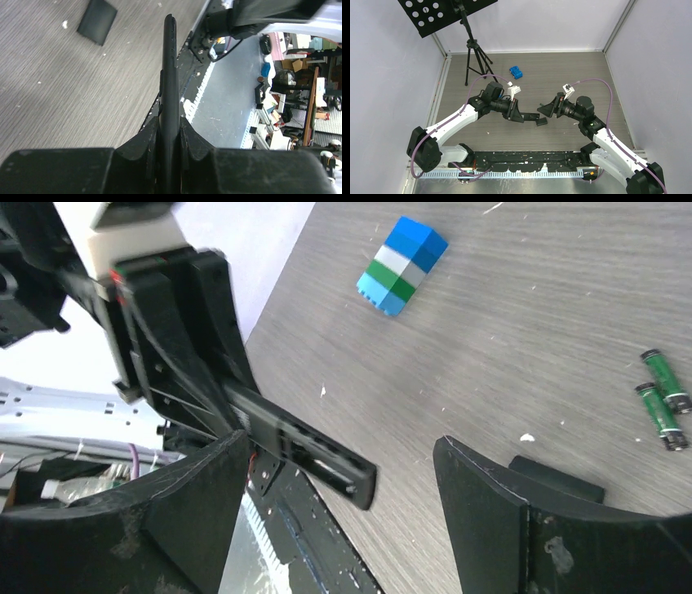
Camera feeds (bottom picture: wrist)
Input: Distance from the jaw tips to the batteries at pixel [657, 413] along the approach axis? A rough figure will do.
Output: 0.05 metres
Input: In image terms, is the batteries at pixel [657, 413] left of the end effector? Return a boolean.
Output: false
